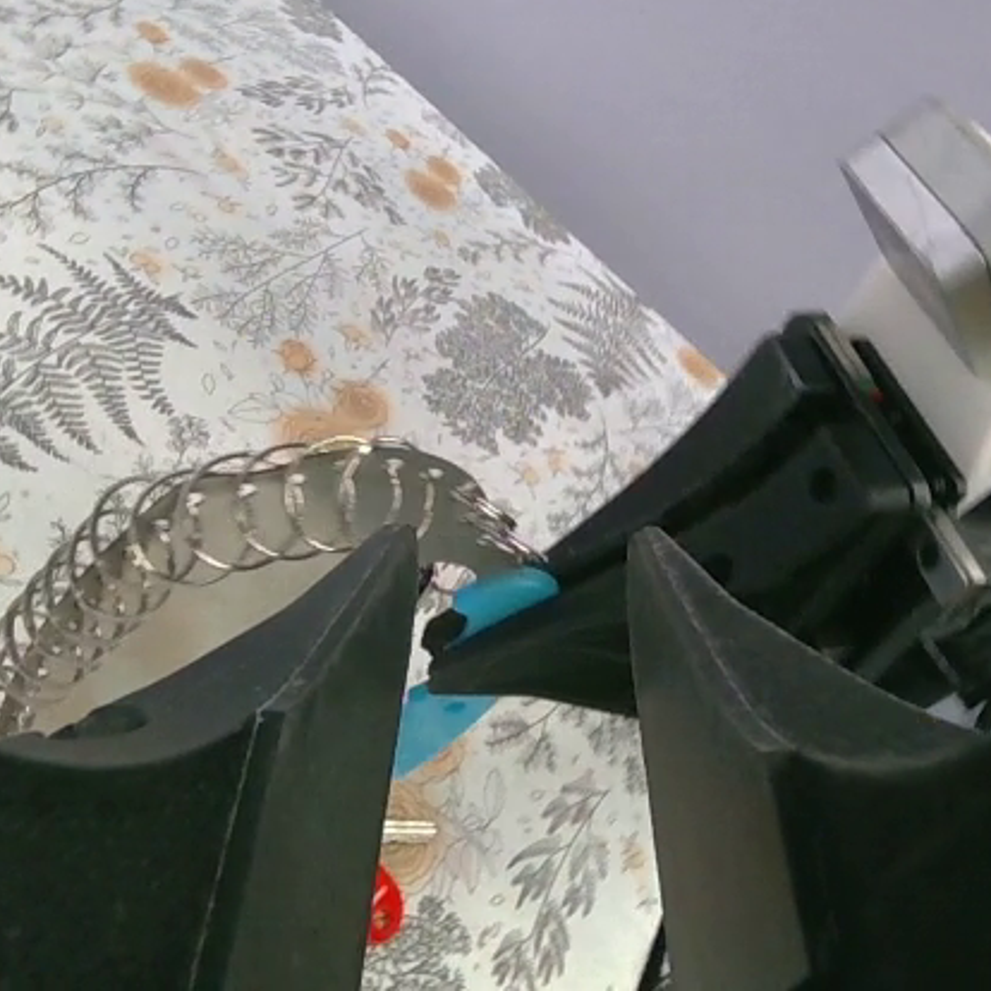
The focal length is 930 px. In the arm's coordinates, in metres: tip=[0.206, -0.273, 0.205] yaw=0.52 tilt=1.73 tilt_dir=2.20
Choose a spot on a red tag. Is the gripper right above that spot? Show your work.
Red tag: at (393, 906)
Going straight down, the gripper lands at: (120, 959)
Offset right in the image ~ 0.077 m
Offset up in the image ~ 0.031 m
Image right, in the arm's axes = (cos(yaw), sin(yaw)) = (cos(0.52), sin(0.52)) = (0.868, 0.497)
Image up, in the arm's axes = (-sin(yaw), cos(yaw)) = (-0.497, 0.868)
Move = offset right * image right + offset up * image up = 0.077 * (0.868, 0.497) + 0.031 * (-0.497, 0.868) = (0.051, 0.065) m
Target = tip + move = (0.206, -0.273) + (0.051, 0.065) = (0.257, -0.208) m
Length of the move = sqrt(0.051**2 + 0.065**2) = 0.083 m
Lined up (within 0.02 m)? 0.083 >= 0.02, so no
